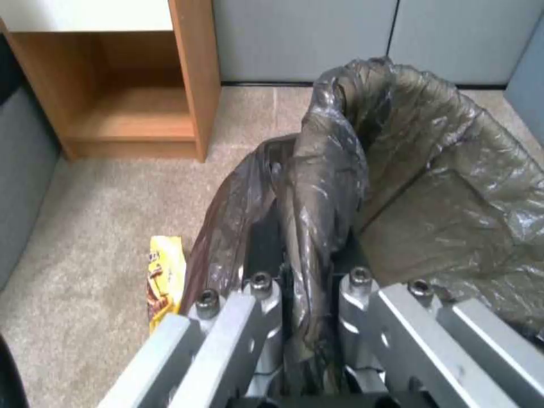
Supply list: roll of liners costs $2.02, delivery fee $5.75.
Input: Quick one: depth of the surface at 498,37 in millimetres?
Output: Estimated at 847 mm.
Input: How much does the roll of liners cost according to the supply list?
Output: $2.02 per roll
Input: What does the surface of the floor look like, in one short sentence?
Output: It is a beige carpet with a fine, speckled texture.
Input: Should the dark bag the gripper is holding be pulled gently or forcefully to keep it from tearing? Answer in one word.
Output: Gently
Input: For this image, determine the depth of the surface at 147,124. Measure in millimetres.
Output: The camera is 796 mm from the surface at 147,124.
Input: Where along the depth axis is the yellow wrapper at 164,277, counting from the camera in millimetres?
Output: It's about 572 mm away.
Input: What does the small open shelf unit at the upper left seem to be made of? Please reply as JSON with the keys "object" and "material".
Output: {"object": "shelf unit", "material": "wood or wood-look board"}
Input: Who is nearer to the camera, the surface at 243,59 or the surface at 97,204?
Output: The surface at 97,204 sits closer.
